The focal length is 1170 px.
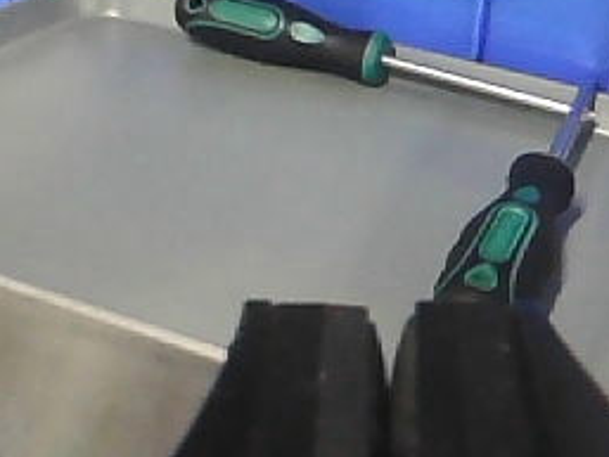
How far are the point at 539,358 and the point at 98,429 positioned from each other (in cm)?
25.8

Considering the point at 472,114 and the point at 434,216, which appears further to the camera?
the point at 472,114

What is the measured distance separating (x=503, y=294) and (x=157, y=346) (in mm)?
103

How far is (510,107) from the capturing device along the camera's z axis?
1.712ft

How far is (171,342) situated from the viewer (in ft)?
1.053

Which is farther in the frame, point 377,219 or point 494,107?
point 494,107

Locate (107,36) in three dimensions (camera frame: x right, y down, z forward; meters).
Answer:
(-0.096, -0.094, 0.576)

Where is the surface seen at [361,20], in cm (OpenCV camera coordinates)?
(2.7, -10.0, 56.1)

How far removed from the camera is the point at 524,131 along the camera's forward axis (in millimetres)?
501

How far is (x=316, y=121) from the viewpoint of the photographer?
1.654ft

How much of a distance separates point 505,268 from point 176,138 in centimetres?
17.6

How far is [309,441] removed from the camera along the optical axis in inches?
3.68

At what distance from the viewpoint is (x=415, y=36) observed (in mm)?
551

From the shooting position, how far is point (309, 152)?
1.570 ft

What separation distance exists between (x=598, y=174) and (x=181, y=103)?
0.594 feet

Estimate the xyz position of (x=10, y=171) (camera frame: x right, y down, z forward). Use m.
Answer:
(-0.111, -0.022, 0.457)

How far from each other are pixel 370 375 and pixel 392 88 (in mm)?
439

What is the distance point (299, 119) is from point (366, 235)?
0.314ft

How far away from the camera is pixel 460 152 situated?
19.01 inches

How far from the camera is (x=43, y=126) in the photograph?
0.488m

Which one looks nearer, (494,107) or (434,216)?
(434,216)
